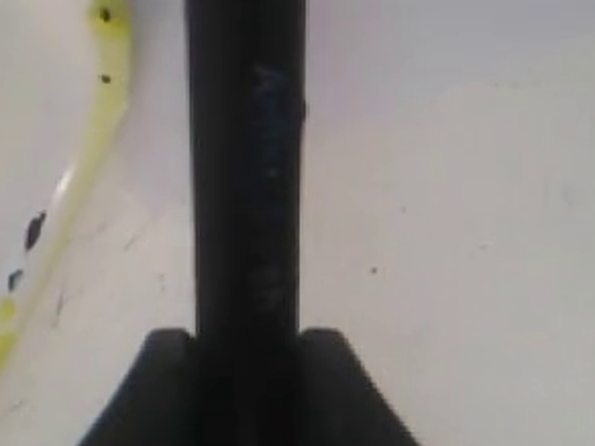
**Question:** depth of the spot at pixel (392, 239)
Report lengths in centimeters.
**Answer:** 18.1cm

**Question:** Distance from the spot at pixel (492, 70) to the spot at pixel (392, 239)? Report lengths in centimeters.
**Answer:** 3.5cm

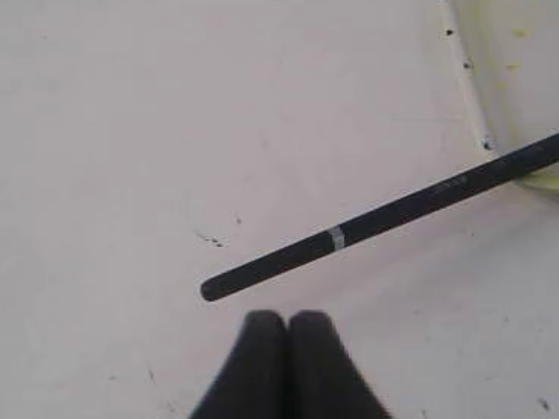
**Question:** depth of the spot at pixel (364, 121)
Report lengths in centimeters.
**Answer:** 37.2cm

**Question:** Distance from the spot at pixel (98, 32) to the spot at pixel (436, 192)? Report lengths in centimeters.
**Answer:** 26.4cm

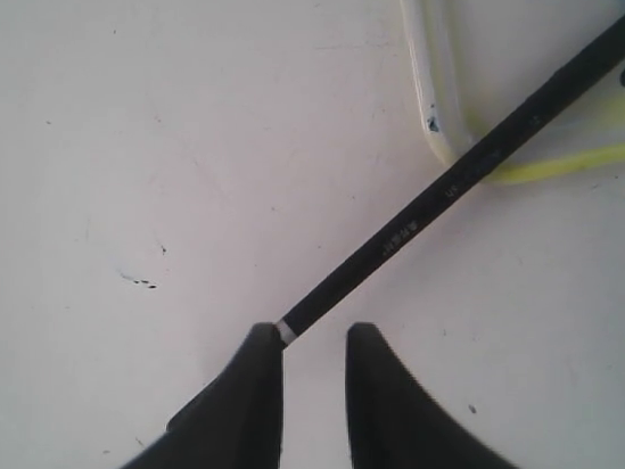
**Question:** depth of the spot at pixel (377, 137)
Report lengths in centimeters.
**Answer:** 22.6cm

**Question:** Distance from the spot at pixel (3, 413) to the spot at pixel (6, 436)? Report lengths in centimeters.
**Answer:** 1.0cm

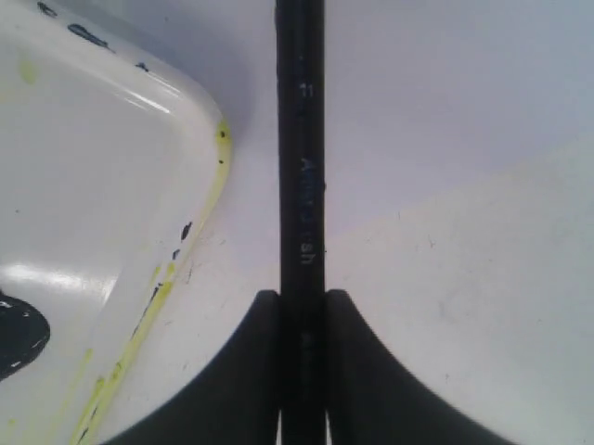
**Question:** depth of the spot at pixel (556, 166)
Report lengths in centimeters.
**Answer:** 20.8cm

**Question:** Distance from the spot at pixel (521, 62) to the spot at pixel (153, 196)? Report lengths in centimeters.
**Answer:** 16.2cm

